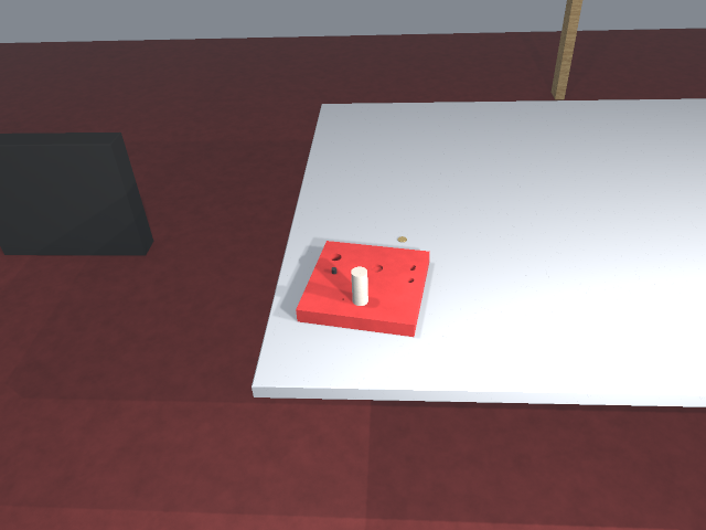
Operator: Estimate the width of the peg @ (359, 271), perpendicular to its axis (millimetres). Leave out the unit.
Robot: 28
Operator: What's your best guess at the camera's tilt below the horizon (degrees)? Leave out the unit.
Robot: 38
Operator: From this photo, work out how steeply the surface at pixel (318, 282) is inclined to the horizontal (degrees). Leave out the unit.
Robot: 0
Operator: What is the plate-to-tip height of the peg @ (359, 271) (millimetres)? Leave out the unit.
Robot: 66
